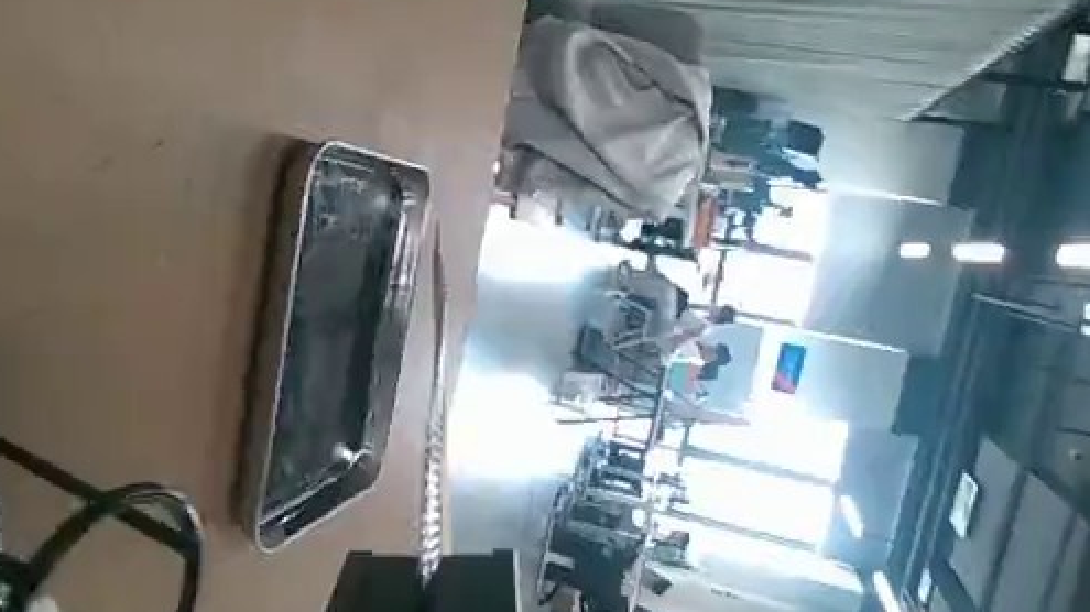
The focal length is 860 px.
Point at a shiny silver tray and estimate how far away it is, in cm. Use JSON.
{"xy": [353, 208], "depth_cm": 60.0}
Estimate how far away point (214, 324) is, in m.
0.467
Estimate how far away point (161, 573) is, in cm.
46.8
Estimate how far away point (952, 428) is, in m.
5.667
